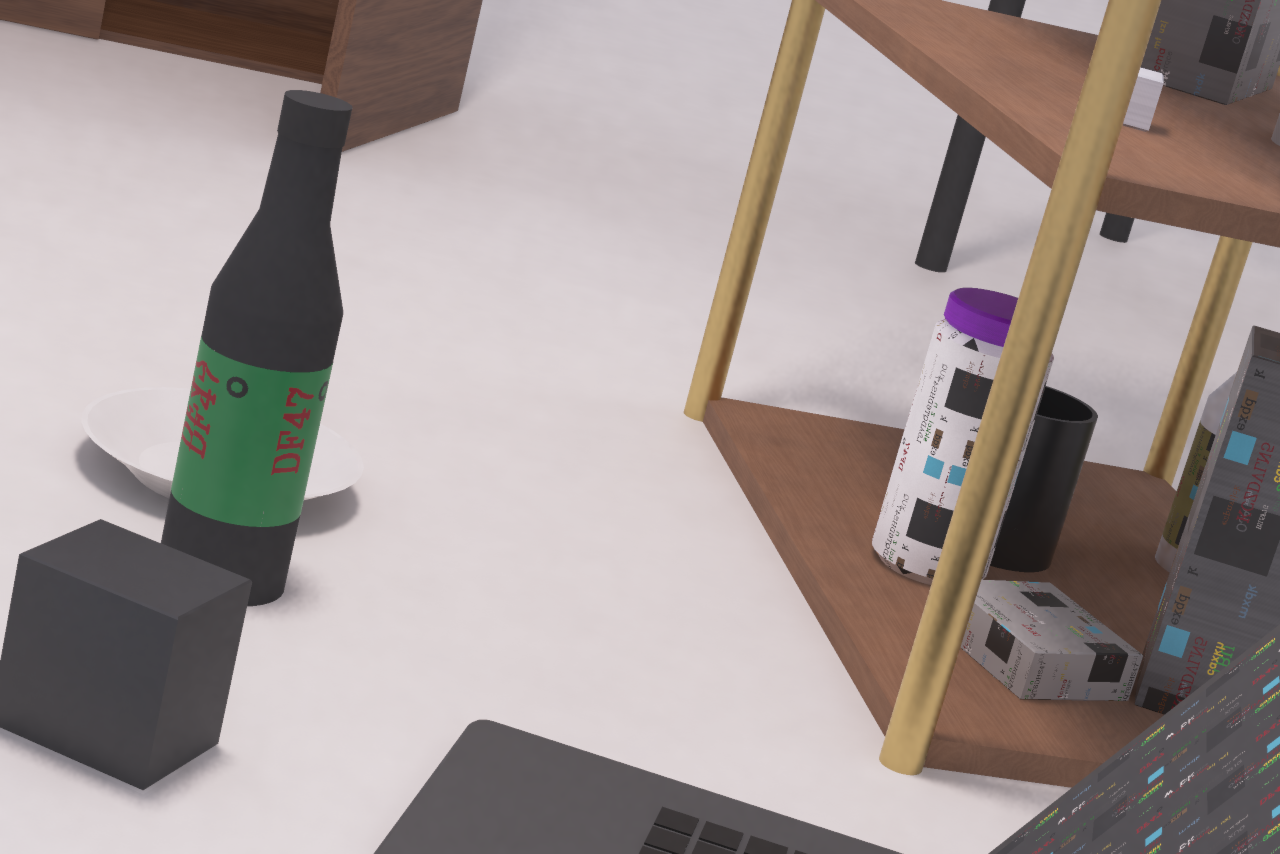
Which is the more faraway one, the spot at <150, 692> or the bottle at <265, 363>? The bottle at <265, 363>.
Which is the more faraway one, the spot at <179, 709> or the spot at <910, 69>? The spot at <910, 69>.
Which is the more faraway one, the spot at <997, 568> or the box at <120, 651>? The spot at <997, 568>.
